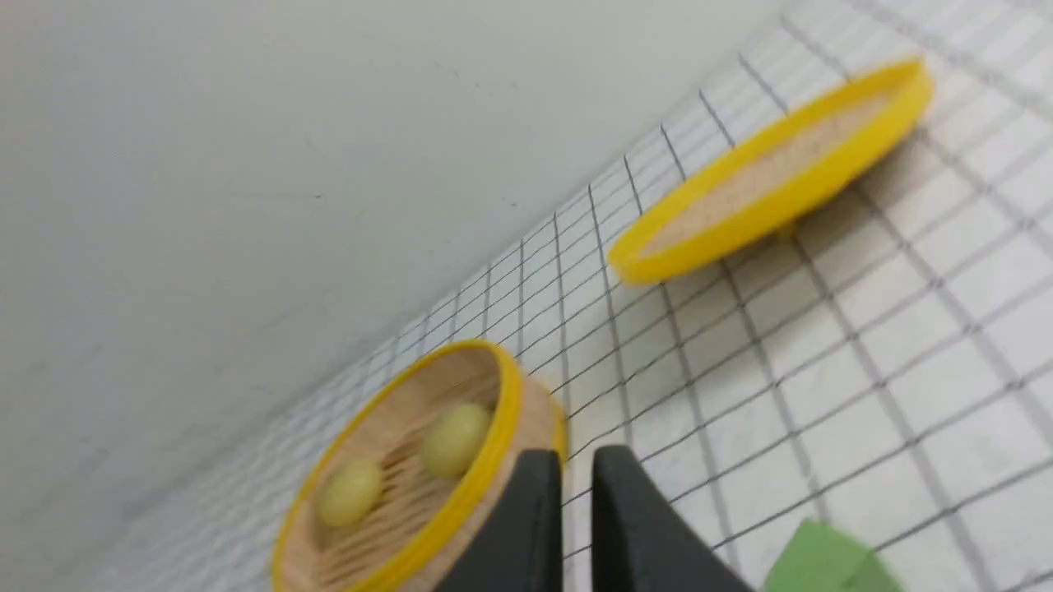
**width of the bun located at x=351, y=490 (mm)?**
about 57 mm

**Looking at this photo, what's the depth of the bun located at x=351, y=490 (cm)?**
about 55.1 cm

